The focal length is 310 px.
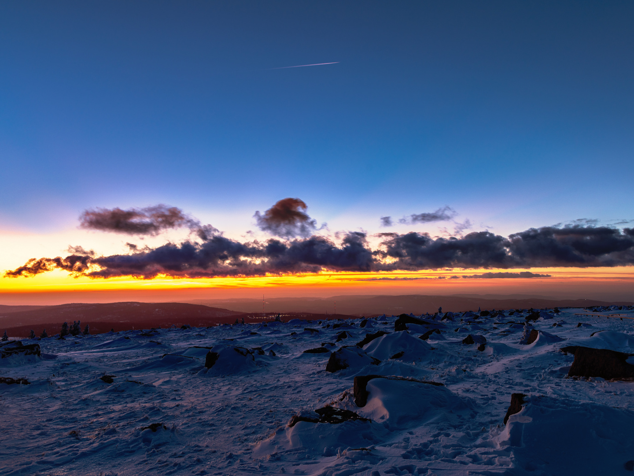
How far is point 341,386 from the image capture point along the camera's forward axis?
45.0ft

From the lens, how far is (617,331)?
2008 centimetres

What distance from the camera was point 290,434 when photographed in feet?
28.0

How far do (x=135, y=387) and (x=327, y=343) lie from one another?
13.9 m

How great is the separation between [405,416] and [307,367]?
9974mm

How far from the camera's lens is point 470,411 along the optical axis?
9784 mm

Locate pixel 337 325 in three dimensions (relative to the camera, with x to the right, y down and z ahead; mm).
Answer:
(3066, 12505, 43724)

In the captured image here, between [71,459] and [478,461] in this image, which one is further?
[71,459]

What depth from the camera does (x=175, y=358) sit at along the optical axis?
68.3 ft

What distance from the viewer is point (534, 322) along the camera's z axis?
39130mm

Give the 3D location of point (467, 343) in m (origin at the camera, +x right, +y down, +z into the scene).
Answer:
(11.42, 8.16, 23.18)

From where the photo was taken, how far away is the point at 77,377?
1738 centimetres

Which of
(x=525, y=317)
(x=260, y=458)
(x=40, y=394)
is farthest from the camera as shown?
(x=525, y=317)

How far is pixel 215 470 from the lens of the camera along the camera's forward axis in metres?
7.27

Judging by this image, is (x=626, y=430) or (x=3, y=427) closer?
(x=626, y=430)

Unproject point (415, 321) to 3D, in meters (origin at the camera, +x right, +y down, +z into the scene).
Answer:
(11.12, 9.63, 34.63)

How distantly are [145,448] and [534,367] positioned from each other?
56.1 feet

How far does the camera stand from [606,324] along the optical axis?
34364 mm

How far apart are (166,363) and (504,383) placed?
755 inches

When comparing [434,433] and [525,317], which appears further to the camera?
[525,317]

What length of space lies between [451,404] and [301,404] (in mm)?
5422

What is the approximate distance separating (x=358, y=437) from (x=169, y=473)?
4522 millimetres

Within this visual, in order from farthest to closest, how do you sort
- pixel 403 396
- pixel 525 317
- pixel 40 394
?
pixel 525 317
pixel 40 394
pixel 403 396
